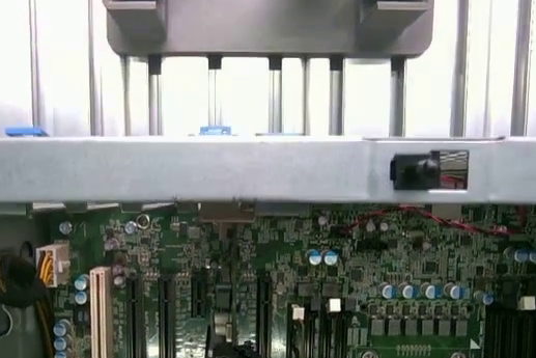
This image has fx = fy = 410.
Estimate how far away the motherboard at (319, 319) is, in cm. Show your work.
Actual span ≈ 27.3 cm
Edge pixels: (54, 315), (485, 322)
Span in pixels = √((485 − 54)² + (322 − 315)²) = 431 px
Distance = focal length × actual span ÷ span in pixels = 410 × 27.3 ÷ 431 = 26.0 cm
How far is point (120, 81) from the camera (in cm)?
26.7
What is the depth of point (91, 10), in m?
0.264
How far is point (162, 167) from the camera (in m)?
0.104
